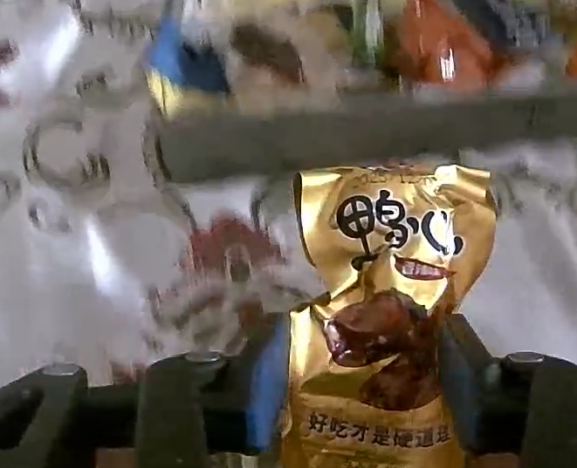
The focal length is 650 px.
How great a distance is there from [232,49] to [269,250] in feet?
0.411

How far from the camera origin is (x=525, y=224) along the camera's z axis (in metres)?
0.254

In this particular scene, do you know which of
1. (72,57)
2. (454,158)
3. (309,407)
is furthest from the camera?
(72,57)

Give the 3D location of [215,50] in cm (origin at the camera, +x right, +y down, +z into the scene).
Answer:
(-3.9, -9.4, 32.7)

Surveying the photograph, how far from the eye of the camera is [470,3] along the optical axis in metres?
0.369

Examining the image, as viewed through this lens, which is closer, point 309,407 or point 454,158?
point 309,407

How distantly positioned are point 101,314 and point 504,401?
0.528ft

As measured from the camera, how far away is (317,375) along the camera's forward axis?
15.1 cm

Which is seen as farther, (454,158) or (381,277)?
(454,158)

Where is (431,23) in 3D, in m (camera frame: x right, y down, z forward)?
(0.073, -0.109, 0.320)

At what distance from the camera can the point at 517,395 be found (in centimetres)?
9.6

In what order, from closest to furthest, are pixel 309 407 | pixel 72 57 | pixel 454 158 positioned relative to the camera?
pixel 309 407 → pixel 454 158 → pixel 72 57

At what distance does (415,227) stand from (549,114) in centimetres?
14.6

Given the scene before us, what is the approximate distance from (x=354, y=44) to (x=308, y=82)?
0.041 m

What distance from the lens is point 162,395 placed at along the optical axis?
0.090m

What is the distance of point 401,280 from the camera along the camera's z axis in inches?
6.39

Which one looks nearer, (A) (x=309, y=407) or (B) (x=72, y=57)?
(A) (x=309, y=407)

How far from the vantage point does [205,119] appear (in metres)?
0.272

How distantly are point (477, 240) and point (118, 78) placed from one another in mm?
257

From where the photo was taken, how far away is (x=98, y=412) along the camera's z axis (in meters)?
0.092

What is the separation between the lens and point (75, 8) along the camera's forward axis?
41.9 cm

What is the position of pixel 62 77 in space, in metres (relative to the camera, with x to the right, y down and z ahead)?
(-0.133, -0.088, 0.357)

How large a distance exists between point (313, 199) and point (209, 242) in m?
0.086
